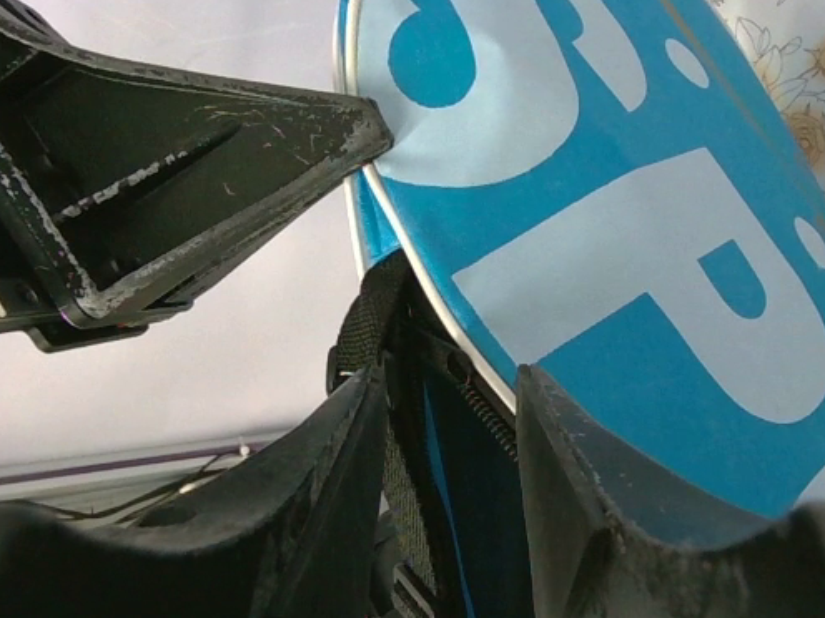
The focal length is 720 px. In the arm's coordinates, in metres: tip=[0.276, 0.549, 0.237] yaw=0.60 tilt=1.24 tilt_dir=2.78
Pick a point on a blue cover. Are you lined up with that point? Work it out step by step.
Blue cover: at (591, 191)
Spot straight below the gripper: (483, 376)
Offset right in the image: about -0.010 m (as if seen from straight overhead; perspective puts the point's pixel right of the landing spot)
Offset up in the image: about 0.043 m
Image right, in the arm's axes = (cos(yaw), sin(yaw)) = (cos(0.60), sin(0.60)) = (0.825, 0.565)
Image up, in the arm's axes = (-sin(yaw), cos(yaw)) = (-0.565, 0.825)
Move = offset right * image right + offset up * image up = -0.010 * (0.825, 0.565) + 0.043 * (-0.565, 0.825) = (-0.033, 0.030) m
New position = tip + move = (0.276, 0.549) + (-0.033, 0.030) = (0.243, 0.579) m
Distance to move = sqrt((-0.033)^2 + 0.030^2) = 0.045 m
Lined up (within 0.02 m)? 0.045 >= 0.02, so no
